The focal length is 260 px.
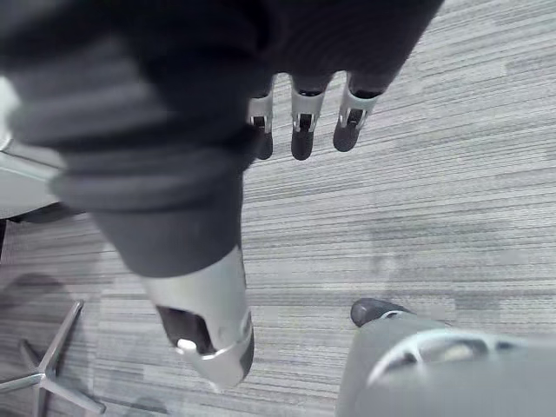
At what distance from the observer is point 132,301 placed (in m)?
0.78

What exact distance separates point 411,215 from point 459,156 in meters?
0.15

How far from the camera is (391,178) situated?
573 millimetres

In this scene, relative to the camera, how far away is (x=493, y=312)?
45.8cm

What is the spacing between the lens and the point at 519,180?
1.595ft

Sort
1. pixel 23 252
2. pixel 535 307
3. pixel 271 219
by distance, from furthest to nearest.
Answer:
pixel 23 252 → pixel 271 219 → pixel 535 307

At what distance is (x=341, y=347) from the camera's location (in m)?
0.53

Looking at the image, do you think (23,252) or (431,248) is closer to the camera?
(431,248)

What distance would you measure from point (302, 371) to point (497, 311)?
0.38 meters

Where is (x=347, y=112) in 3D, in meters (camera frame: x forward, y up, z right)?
(0.140, 0.057, 0.041)

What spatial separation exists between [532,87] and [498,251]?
34.4 cm

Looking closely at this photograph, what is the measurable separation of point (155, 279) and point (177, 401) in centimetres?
75.3

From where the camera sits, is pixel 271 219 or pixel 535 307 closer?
pixel 535 307

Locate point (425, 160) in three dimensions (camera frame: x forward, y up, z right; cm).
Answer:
(55.6, 12.4, 32.7)

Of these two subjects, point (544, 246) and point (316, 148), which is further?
point (316, 148)

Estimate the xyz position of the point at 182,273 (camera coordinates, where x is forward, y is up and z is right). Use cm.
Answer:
(6.2, -1.3, -2.1)

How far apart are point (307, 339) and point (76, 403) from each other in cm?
68.5

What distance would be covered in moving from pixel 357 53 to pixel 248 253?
61.5cm

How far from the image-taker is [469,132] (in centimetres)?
53.7

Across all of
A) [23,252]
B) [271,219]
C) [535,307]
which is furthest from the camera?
[23,252]

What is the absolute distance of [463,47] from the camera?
1.920 ft

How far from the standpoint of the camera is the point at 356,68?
7.7cm

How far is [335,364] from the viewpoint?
0.53 meters
